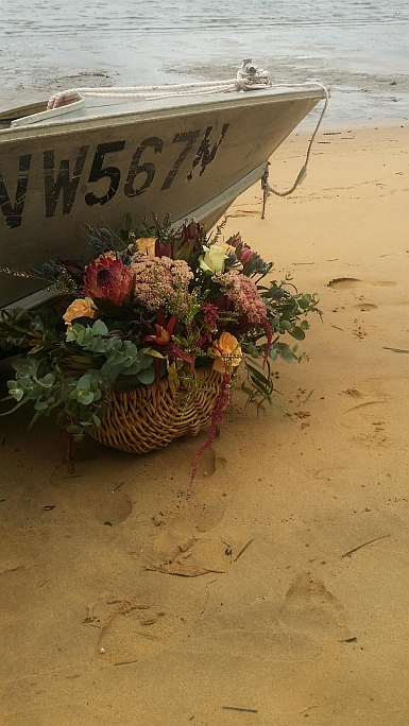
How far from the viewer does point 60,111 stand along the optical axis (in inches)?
108

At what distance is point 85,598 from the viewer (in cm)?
194

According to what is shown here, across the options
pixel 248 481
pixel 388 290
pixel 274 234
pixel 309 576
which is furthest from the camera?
pixel 274 234

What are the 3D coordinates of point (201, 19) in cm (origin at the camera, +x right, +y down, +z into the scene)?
(-9, -956, 2016)

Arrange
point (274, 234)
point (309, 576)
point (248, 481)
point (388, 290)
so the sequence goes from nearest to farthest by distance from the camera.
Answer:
point (309, 576) → point (248, 481) → point (388, 290) → point (274, 234)

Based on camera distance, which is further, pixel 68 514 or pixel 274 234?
pixel 274 234

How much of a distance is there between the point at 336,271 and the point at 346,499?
204 cm

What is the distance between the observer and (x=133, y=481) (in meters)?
2.35

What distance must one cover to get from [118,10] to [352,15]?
7.17m

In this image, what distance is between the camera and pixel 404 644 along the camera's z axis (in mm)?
1781

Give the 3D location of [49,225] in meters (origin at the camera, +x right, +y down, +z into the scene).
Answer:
(-0.51, -0.45, 2.39)

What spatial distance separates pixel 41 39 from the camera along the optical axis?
15.2m

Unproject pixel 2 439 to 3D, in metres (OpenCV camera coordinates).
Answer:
(-0.72, 0.27, 2.58)

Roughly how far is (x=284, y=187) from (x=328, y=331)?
2.83 m

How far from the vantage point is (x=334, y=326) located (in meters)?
3.39

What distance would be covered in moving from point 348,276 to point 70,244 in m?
1.87

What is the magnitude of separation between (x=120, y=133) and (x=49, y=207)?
1.07ft

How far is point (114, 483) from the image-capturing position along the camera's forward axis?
7.68 feet

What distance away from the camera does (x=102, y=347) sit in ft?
6.98

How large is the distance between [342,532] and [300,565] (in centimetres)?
19

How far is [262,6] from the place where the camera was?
24.5 meters

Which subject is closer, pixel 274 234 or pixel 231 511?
pixel 231 511
